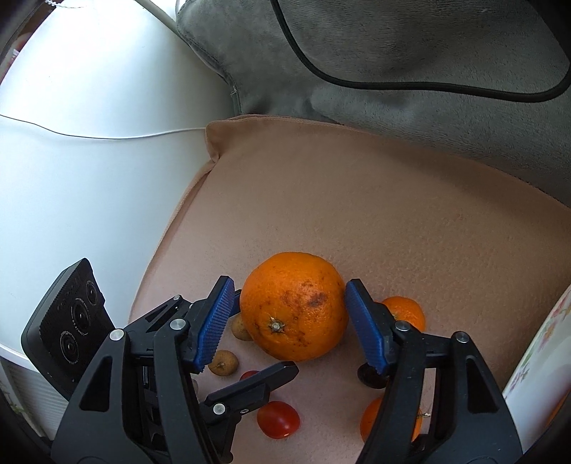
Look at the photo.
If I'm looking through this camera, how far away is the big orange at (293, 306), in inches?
The camera is 4.4in from the big orange at (293, 306).
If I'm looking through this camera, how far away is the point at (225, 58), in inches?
The camera is 7.5in from the point at (225, 58).
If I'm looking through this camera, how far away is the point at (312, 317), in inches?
The camera is 4.3in from the point at (312, 317).
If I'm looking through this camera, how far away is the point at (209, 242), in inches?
The camera is 9.5in from the point at (209, 242).
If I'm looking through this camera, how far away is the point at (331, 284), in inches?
The camera is 4.7in from the point at (331, 284).
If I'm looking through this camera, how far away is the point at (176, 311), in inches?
The camera is 6.2in from the point at (176, 311).
